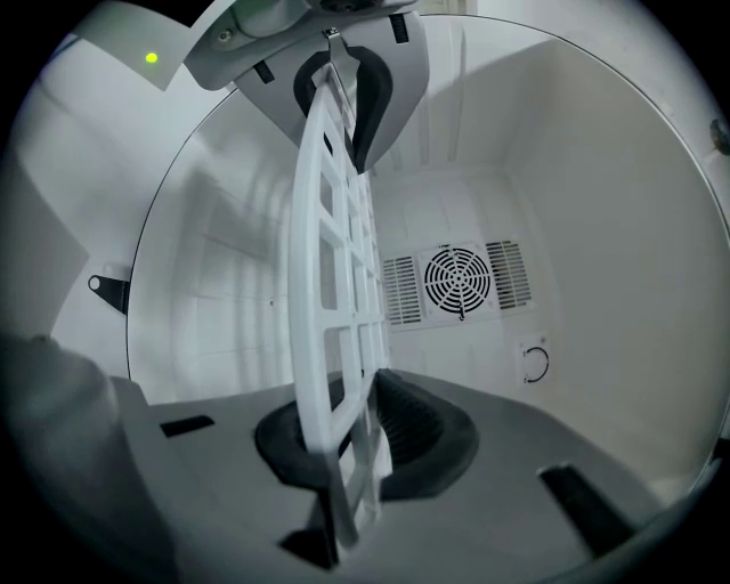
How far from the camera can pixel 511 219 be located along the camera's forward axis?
0.626ft

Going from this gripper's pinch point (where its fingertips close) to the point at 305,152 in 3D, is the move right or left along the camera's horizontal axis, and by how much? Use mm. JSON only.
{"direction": "left", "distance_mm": 21}

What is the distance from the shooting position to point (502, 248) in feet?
0.624

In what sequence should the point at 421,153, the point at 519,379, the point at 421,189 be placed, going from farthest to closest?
the point at 421,189 → the point at 421,153 → the point at 519,379

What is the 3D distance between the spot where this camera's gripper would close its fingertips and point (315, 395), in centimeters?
6.5

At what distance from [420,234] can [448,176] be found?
0.357 feet

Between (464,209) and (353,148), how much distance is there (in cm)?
17.4

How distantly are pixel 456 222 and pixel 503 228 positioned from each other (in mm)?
66

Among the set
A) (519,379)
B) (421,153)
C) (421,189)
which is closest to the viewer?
(519,379)

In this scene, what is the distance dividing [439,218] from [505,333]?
0.171 metres

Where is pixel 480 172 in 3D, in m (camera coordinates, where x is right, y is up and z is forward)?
(0.167, 0.174, 0.210)

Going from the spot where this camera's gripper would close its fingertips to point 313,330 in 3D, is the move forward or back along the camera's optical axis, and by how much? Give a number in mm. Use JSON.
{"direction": "back", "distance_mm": 56}

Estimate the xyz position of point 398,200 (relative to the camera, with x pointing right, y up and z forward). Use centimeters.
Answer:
(4.0, 12.7, 23.7)

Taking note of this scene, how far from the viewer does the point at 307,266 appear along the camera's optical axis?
0.171 feet

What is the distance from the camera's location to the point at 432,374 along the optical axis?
0.192 metres

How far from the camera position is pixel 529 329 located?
16.7cm

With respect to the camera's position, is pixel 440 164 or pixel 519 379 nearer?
pixel 519 379

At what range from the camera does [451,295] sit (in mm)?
200

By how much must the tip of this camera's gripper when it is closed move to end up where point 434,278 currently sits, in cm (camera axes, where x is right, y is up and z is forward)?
(8.5, 6.2, 10.1)

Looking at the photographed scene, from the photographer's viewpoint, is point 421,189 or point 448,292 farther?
point 421,189

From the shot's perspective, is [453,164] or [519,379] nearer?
[519,379]

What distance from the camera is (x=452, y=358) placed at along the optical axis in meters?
0.189

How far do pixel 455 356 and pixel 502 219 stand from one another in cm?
19.3

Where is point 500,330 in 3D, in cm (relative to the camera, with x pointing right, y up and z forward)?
(15.7, -5.3, 17.8)

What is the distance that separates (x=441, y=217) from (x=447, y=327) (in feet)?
0.479

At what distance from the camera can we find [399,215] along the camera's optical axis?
23.4cm

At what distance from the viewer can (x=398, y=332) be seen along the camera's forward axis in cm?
21.2
